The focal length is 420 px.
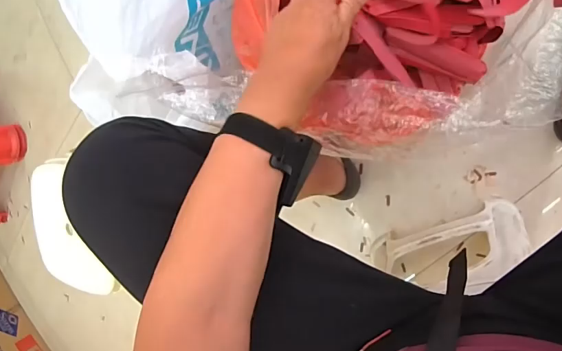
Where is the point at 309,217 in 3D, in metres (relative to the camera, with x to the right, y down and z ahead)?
(0.055, 0.081, 0.816)

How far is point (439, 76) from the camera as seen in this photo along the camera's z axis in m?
0.453

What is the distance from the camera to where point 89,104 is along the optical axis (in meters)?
0.499

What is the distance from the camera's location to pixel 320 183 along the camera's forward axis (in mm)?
687

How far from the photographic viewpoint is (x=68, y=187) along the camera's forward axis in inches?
15.56

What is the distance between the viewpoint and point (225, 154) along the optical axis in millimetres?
347

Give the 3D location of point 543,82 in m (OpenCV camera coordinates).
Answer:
(0.216, -0.081, 0.299)

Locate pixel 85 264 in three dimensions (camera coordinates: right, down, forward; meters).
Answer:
(-0.360, 0.154, 0.694)

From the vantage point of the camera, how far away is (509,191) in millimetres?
672

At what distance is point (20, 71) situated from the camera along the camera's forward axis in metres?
1.069

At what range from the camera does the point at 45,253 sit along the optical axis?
29.10 inches

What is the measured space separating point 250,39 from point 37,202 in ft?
1.735

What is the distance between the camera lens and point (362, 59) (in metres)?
0.448
